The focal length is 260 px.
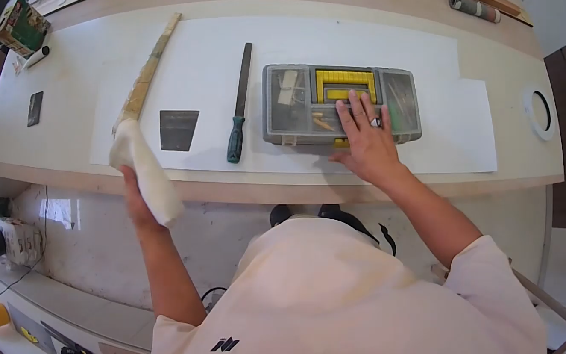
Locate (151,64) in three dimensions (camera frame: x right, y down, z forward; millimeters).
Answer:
(-349, -283, 581)

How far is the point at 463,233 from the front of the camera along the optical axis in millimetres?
334

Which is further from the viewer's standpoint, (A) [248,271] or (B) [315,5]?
(B) [315,5]

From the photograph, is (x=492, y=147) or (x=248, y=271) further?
(x=492, y=147)

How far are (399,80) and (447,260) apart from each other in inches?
14.25

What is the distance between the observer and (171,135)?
58.5cm

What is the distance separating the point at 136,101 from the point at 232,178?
32.0 cm

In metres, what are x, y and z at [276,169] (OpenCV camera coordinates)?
(-0.015, -0.017, 0.586)

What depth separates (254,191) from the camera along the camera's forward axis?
1.977 feet

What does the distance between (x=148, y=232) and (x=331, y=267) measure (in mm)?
299

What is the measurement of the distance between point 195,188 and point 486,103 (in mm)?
861

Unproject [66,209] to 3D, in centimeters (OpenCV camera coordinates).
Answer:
(-147.2, 27.1, 133.9)

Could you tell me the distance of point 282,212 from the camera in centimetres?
136.6

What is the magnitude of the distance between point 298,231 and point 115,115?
1.761 ft

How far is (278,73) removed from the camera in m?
0.475

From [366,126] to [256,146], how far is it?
25.4 cm

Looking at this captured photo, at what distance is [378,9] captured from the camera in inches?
24.18

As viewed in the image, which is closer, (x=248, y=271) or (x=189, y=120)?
(x=248, y=271)

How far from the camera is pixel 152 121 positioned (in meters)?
0.589

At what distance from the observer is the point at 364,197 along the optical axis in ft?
1.966

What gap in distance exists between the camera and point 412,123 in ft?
1.572
